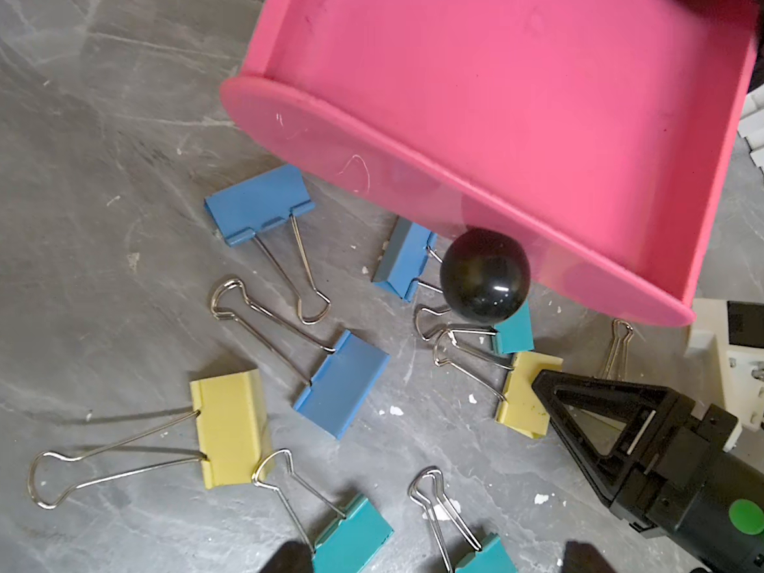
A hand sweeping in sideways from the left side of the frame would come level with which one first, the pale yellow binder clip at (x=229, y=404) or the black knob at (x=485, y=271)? the pale yellow binder clip
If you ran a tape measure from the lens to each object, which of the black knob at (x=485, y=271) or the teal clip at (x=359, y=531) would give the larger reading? the teal clip
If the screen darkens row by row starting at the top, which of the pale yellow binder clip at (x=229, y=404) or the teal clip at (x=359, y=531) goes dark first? the pale yellow binder clip
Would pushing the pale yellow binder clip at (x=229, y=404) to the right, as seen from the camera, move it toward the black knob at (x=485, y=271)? yes
